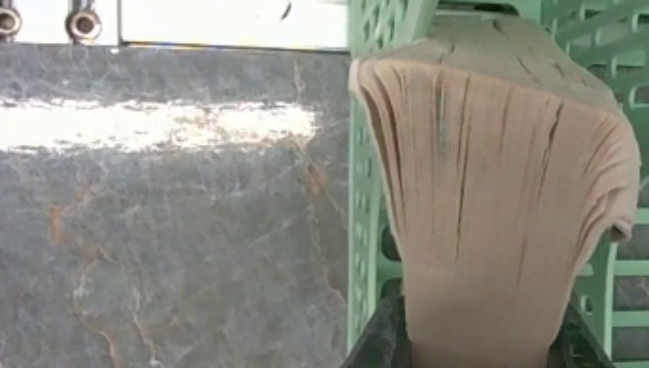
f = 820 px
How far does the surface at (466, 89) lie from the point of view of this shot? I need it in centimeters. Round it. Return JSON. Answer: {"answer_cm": 11}
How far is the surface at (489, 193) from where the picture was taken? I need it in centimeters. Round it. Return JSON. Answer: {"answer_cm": 12}
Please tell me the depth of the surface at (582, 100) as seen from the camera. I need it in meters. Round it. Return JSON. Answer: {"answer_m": 0.11}
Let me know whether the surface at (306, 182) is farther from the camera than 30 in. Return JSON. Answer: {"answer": false}
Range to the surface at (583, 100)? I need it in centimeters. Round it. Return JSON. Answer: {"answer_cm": 11}
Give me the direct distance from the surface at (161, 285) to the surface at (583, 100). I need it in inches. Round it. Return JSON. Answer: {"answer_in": 10}
